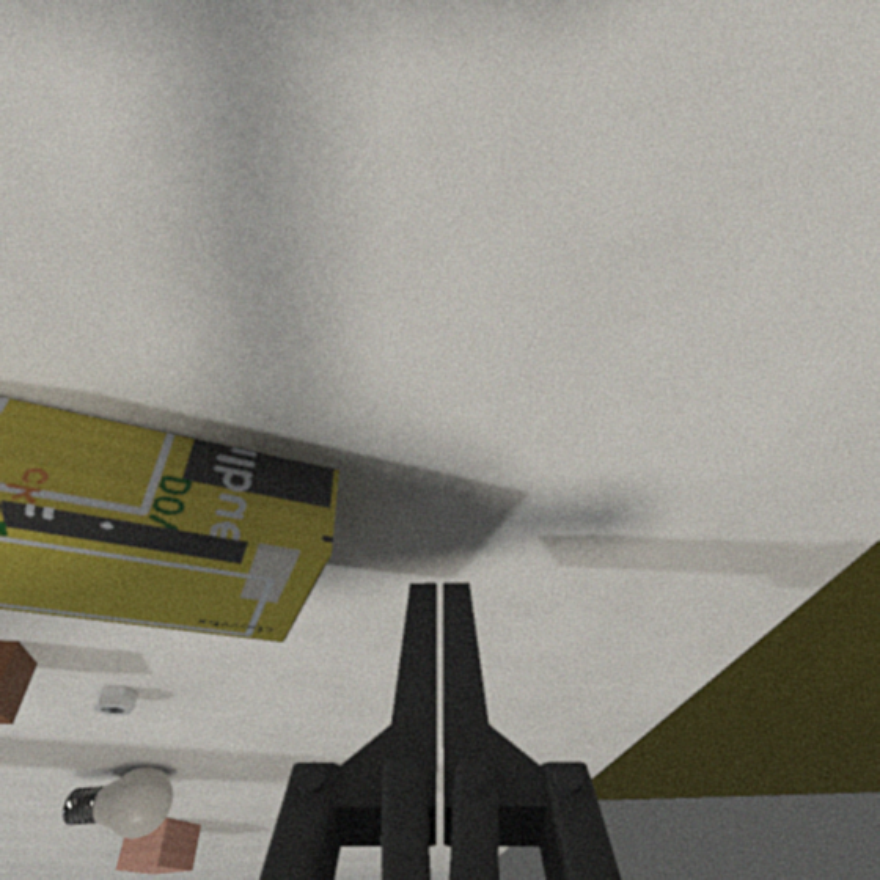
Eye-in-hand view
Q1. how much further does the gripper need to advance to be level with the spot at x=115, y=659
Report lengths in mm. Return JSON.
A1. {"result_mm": 34}

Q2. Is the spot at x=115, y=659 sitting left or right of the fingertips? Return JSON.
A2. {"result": "left"}

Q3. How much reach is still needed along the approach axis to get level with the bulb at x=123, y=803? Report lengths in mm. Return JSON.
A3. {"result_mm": 50}

